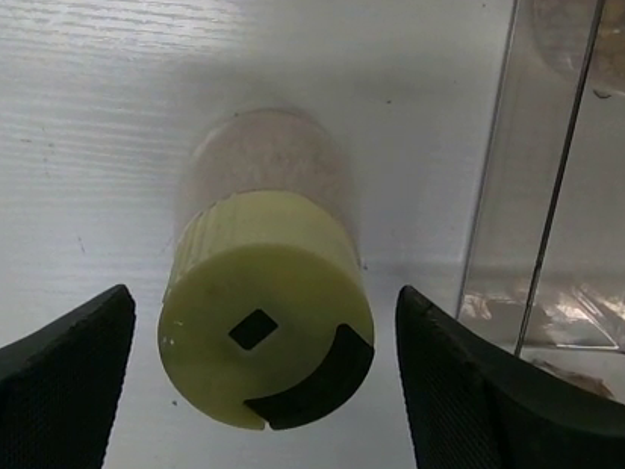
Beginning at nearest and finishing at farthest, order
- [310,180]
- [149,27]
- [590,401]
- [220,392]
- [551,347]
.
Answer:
[590,401]
[220,392]
[149,27]
[310,180]
[551,347]

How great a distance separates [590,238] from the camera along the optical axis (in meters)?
0.241

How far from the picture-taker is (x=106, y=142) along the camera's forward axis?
213mm

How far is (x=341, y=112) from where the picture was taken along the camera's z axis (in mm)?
215

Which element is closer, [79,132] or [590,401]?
[590,401]

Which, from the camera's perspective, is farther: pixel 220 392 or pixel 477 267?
pixel 477 267

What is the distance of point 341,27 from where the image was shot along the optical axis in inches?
8.04

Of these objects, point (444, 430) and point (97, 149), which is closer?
point (444, 430)

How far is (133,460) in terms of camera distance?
26.6 centimetres

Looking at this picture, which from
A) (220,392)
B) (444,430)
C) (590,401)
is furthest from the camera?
(220,392)

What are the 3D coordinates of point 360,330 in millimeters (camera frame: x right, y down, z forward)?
(10, 20, 126)

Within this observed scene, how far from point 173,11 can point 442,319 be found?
0.464ft

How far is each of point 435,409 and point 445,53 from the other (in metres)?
0.142

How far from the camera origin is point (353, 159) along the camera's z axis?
222 mm

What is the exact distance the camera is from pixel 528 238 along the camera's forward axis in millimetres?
239

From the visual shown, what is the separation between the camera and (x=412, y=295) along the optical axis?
13.8 centimetres

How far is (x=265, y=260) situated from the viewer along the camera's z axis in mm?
118

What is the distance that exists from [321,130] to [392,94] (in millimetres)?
28

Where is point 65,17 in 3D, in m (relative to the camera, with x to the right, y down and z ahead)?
(-0.083, -0.074, 0.196)

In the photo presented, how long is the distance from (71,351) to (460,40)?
0.546 feet

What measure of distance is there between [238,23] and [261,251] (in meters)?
0.113

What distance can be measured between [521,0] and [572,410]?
0.170 m

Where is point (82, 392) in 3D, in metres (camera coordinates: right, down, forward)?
(-0.043, 0.030, 0.110)
